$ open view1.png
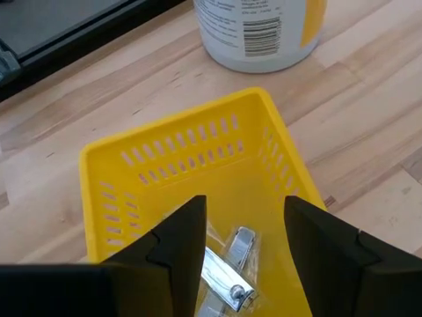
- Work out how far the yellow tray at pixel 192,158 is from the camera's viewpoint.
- 19.1 cm
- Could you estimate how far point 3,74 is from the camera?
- 24.9 cm
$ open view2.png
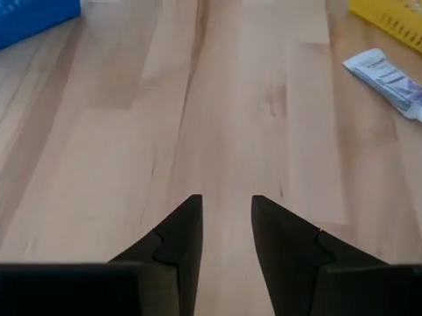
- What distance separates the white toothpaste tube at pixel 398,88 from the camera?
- 25.1 cm
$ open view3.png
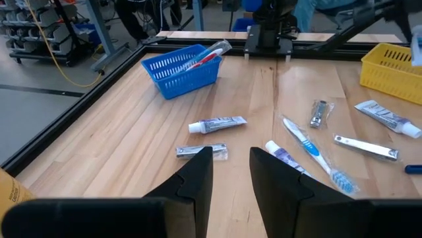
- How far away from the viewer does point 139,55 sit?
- 62.6 cm
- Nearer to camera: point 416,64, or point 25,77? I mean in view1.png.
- point 416,64
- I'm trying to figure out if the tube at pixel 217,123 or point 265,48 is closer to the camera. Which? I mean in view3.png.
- the tube at pixel 217,123
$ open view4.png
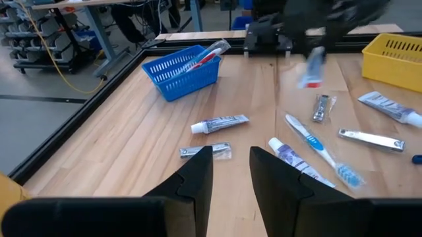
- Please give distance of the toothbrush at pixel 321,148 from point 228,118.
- 15.5 cm
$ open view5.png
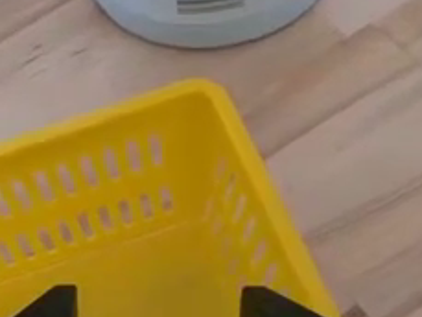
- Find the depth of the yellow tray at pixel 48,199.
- 17.5 cm
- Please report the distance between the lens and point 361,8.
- 26.0 cm
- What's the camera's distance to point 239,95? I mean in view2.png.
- 26.2 cm
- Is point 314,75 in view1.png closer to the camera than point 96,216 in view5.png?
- no
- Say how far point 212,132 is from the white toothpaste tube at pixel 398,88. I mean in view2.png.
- 16.7 cm
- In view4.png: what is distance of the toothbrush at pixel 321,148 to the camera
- 31.8 cm
